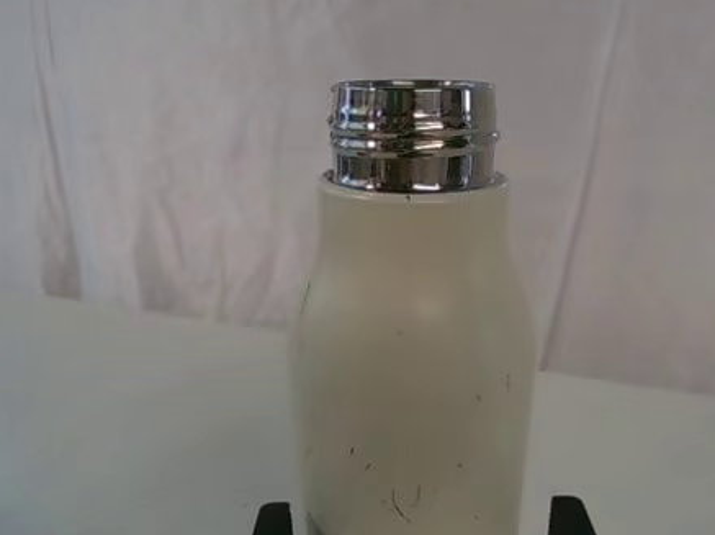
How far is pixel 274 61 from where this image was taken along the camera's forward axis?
575 millimetres

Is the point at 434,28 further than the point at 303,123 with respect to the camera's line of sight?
No

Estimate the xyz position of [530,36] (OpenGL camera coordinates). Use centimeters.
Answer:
(12.9, 17.1, -48.2)

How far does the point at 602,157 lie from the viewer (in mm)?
484

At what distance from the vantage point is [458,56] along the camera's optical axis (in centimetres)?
50.8

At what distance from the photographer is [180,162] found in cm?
64.1

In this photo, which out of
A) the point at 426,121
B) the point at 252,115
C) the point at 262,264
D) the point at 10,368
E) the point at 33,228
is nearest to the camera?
the point at 426,121

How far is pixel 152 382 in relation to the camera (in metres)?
0.495

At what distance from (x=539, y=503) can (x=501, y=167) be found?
0.889ft

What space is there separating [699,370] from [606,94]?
0.233 meters

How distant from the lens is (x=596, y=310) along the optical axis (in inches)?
20.34

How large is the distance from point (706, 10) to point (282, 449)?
409 mm

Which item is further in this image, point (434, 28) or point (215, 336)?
point (215, 336)

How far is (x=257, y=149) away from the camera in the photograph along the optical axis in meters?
0.605

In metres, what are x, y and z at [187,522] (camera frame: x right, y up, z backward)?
(-0.090, -0.136, -0.340)

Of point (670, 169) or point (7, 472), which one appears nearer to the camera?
point (7, 472)

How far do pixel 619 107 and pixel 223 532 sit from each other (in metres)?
0.393

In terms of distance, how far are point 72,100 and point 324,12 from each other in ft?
0.952

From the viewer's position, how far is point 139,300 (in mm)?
711

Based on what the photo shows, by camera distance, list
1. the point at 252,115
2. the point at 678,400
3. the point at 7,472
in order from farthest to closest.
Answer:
1. the point at 252,115
2. the point at 678,400
3. the point at 7,472

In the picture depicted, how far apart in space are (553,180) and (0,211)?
2.007 feet

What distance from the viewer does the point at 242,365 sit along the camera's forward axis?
519 mm

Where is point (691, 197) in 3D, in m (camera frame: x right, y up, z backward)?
(0.249, 0.053, -0.470)
